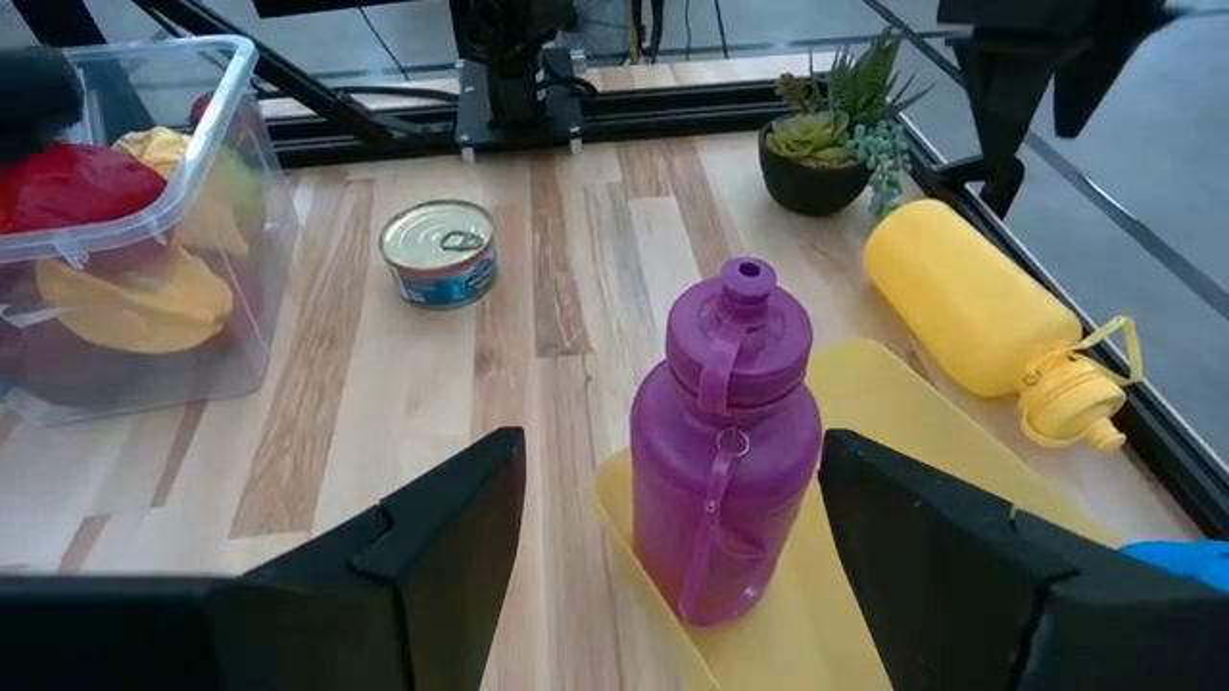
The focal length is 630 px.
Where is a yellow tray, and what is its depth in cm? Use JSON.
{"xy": [795, 645], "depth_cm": 30.7}
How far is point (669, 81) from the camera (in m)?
0.730
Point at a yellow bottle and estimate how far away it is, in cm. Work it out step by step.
Position in the image: (991, 325)
Endpoints: (866, 246), (1121, 404)
Size in the image = √((1121 − 866)² + (404 − 246)²) = 300 px
Physical size ≈ 18.0 cm
Depth = focal length × physical size ÷ size in the image = 630 × 18.0 ÷ 300 = 37.8 cm
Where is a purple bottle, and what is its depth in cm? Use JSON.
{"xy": [726, 432], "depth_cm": 21.2}
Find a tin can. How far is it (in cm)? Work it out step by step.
Position in the image: (436, 238)
Endpoints: (384, 260), (495, 249)
Size in the image = √((495 − 384)² + (260 − 249)²) = 112 px
Physical size ≈ 8.0 cm
Depth = focal length × physical size ÷ size in the image = 630 × 8.0 ÷ 112 = 45.0 cm
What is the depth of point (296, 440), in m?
0.397
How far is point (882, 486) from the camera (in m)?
0.085
